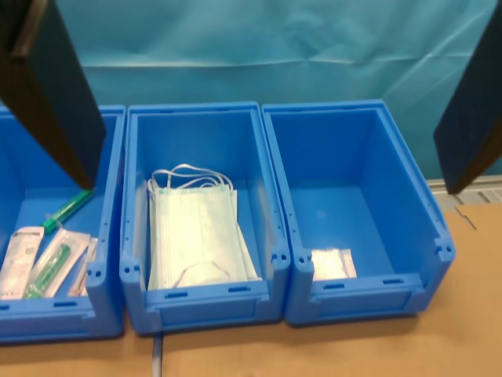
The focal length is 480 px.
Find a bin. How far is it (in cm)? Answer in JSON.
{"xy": [354, 192], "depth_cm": 65.1}
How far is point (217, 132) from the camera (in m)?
0.587
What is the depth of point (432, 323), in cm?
51.4
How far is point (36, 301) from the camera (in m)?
0.446
